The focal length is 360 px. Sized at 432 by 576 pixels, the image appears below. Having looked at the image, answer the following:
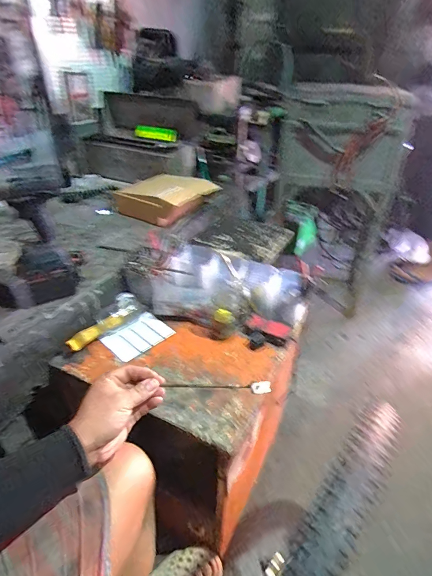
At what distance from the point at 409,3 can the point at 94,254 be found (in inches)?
69.43

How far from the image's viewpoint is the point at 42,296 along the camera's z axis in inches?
31.61

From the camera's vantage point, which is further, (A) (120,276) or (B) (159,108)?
(B) (159,108)

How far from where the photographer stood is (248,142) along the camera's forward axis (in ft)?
5.55

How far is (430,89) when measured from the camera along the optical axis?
1721mm

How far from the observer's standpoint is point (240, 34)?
220.4cm

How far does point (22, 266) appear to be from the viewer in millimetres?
768

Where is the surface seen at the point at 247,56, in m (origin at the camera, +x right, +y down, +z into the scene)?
(0.191, -1.391, 2.143)

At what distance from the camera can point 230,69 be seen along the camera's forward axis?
75.24 inches

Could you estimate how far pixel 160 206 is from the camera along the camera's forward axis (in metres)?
1.16

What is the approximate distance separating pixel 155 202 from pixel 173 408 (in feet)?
2.31

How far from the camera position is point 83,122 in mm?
1403

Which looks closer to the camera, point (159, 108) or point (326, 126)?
point (326, 126)

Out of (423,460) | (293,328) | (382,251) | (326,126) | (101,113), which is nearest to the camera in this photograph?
(293,328)

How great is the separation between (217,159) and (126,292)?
3.145 ft

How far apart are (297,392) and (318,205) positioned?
1042mm

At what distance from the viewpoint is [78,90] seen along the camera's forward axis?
1383 millimetres

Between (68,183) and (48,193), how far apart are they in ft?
2.64

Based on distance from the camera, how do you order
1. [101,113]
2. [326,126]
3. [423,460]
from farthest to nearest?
1. [101,113]
2. [326,126]
3. [423,460]

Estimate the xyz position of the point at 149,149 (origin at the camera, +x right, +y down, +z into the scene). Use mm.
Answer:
(-287, -595, 1526)

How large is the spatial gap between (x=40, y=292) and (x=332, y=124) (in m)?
1.10

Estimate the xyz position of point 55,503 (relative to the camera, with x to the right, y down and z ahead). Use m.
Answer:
(-0.211, 0.284, 0.467)

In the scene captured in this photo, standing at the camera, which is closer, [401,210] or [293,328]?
[293,328]
